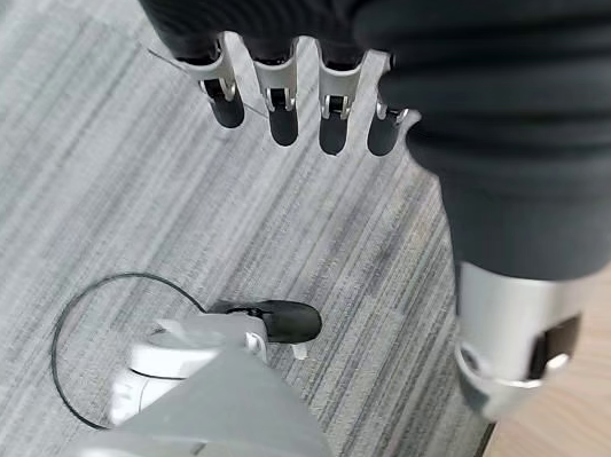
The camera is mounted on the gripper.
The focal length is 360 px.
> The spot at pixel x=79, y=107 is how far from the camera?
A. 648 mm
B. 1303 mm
A
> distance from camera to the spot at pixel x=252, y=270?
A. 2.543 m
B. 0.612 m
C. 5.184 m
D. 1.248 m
B
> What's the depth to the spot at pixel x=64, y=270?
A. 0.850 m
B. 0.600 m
B
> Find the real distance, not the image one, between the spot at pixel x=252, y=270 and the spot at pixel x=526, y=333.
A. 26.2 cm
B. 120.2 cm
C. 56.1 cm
C
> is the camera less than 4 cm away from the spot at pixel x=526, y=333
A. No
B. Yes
A
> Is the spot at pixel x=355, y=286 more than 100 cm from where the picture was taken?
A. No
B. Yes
A
